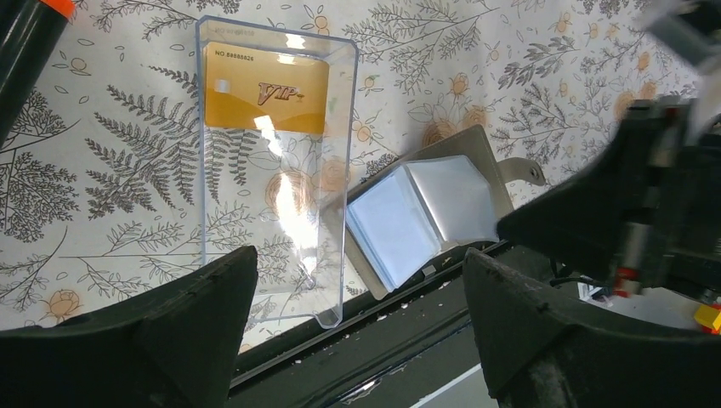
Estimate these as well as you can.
Query: Is the gripper going to be short of the grey card holder at pixel (425, 212) even after moving 60 mm in the direction it points?
Result: yes
Query: The grey card holder at pixel (425, 212), left of the hand or right of it?
Result: right
